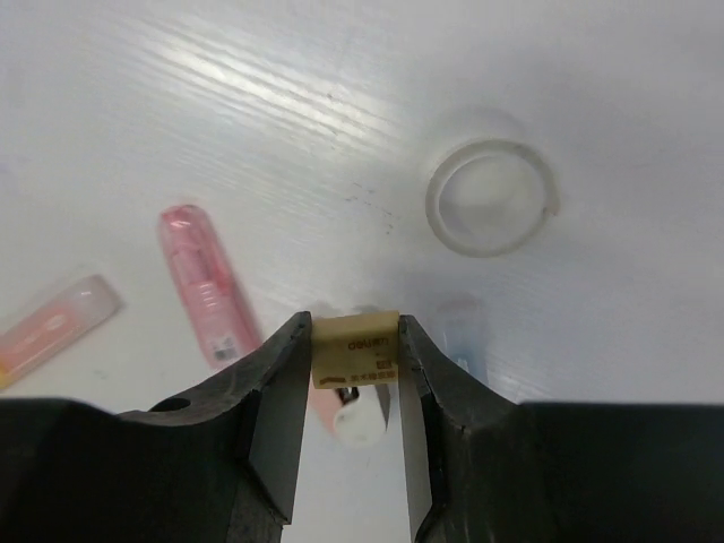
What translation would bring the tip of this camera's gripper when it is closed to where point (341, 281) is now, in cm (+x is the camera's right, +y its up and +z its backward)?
(-0.9, 1.3, -7.0)

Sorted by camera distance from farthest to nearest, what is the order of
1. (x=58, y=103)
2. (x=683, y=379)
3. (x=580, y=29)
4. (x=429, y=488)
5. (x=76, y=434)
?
1. (x=683, y=379)
2. (x=58, y=103)
3. (x=580, y=29)
4. (x=429, y=488)
5. (x=76, y=434)

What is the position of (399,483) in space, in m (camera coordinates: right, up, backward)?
(0.016, -0.125, -0.257)

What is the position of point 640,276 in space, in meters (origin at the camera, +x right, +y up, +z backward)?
(0.127, -0.004, -0.207)

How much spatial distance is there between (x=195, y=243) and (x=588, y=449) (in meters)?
0.204

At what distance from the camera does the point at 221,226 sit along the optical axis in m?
0.215

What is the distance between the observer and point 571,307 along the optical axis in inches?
8.45

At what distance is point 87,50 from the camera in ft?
0.634

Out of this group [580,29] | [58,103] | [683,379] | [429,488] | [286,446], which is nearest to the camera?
[429,488]

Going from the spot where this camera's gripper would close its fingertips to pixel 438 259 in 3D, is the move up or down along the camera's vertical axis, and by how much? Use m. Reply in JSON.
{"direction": "up", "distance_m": 0.023}

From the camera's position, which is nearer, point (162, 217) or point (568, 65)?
point (568, 65)

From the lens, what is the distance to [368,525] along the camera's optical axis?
0.269 meters

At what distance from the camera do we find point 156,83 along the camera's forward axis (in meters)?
0.196

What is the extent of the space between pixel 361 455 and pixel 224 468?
207 mm

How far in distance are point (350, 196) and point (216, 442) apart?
15.8 centimetres

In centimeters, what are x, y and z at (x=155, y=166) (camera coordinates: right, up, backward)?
(-10.2, 4.8, -20.8)

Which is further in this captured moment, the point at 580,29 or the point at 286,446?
the point at 580,29

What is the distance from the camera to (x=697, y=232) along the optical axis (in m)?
0.199

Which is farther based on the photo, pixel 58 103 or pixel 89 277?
pixel 89 277

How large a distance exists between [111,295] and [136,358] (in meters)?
0.038

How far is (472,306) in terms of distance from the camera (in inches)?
8.55

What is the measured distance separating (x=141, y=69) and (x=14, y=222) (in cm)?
10.6

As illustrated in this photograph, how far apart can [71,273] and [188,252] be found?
0.238ft

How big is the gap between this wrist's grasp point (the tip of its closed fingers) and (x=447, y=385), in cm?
6.6

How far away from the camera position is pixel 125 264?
225 mm

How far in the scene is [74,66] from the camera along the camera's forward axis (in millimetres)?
196

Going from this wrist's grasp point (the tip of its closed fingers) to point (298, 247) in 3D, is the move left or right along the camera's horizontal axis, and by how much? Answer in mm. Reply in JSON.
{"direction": "left", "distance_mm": 30}
